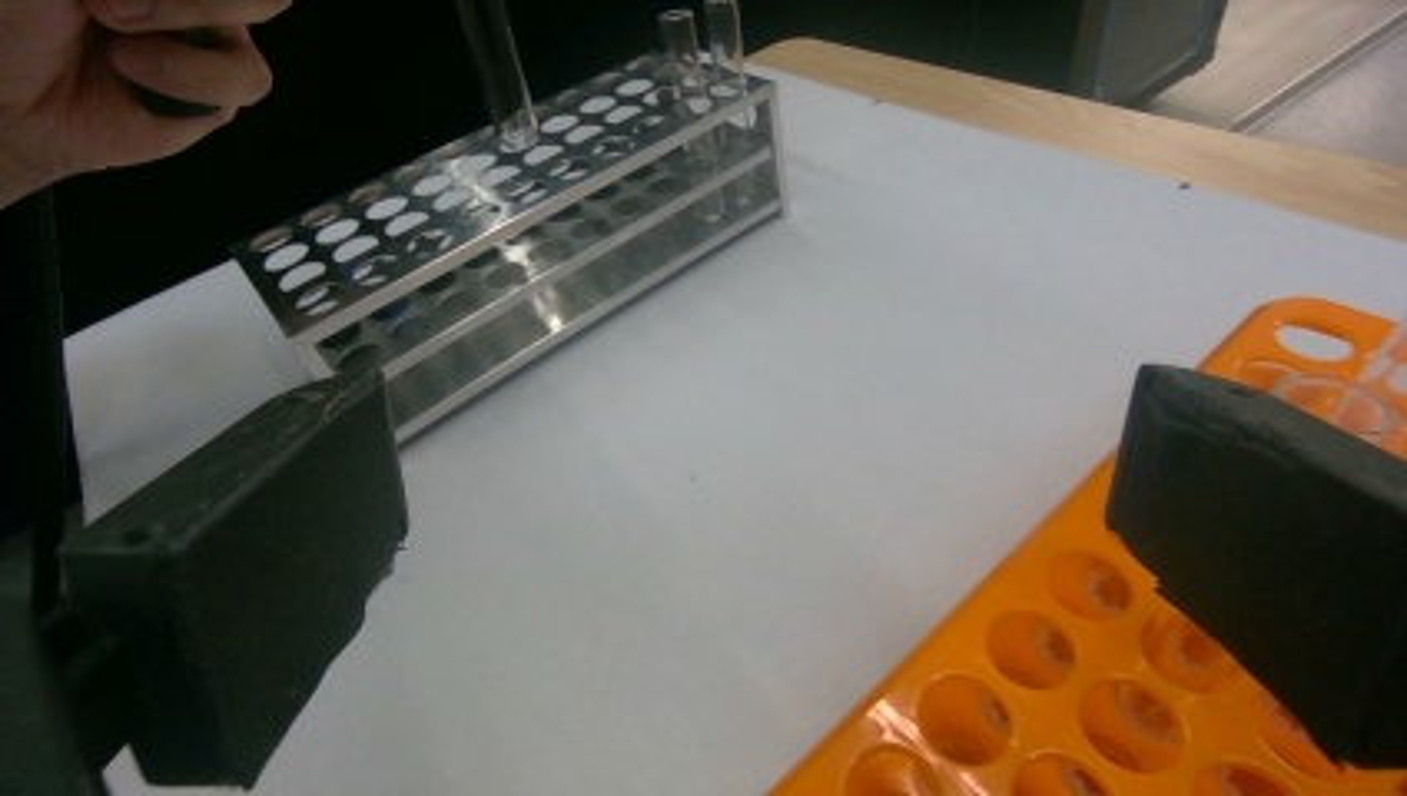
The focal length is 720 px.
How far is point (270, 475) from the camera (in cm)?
6.5
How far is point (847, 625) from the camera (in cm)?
22.1
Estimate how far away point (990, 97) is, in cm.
49.9
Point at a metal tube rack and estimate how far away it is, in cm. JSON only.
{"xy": [443, 273], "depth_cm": 28.5}
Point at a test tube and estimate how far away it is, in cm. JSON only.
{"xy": [499, 64], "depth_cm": 23.8}
